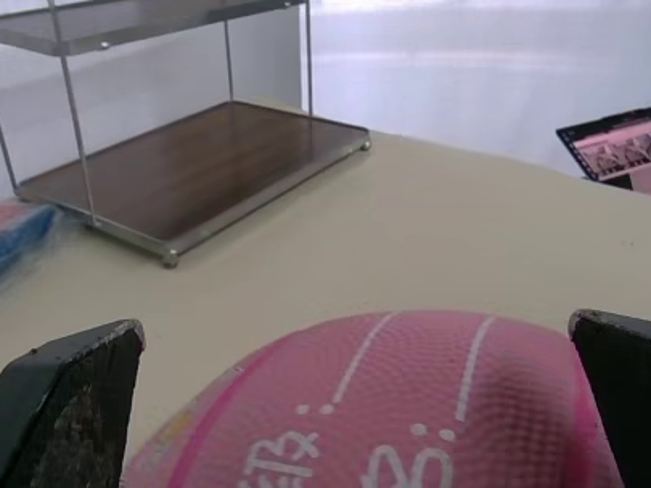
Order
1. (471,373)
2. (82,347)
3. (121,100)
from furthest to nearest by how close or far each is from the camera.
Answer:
1. (121,100)
2. (471,373)
3. (82,347)

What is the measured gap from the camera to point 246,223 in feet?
1.84

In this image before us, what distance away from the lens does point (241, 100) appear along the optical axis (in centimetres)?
83.7

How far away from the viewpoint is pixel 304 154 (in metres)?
0.67

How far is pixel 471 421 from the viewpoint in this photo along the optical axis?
0.332 ft

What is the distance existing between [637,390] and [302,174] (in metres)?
0.56

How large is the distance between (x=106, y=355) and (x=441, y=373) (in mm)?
58

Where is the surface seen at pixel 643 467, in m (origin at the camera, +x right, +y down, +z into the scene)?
(0.041, 0.029, 0.080)

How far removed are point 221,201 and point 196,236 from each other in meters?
0.07

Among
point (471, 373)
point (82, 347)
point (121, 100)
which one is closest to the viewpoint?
point (82, 347)

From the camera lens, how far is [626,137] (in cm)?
102.8

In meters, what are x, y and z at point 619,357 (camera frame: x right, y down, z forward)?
(0.041, 0.016, 0.088)

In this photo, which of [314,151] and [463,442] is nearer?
[463,442]

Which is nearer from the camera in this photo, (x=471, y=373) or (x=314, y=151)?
(x=471, y=373)

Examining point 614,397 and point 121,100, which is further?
point 121,100

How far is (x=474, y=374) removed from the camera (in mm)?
111

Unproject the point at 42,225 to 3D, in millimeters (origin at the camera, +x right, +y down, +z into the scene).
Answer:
(-239, -16, 517)

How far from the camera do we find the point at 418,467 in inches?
3.73

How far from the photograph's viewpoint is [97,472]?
78 millimetres

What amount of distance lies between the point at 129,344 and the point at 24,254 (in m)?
0.45

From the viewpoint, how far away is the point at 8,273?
47.3 centimetres

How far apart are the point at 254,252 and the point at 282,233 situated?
0.125ft

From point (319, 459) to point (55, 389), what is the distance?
0.05 meters
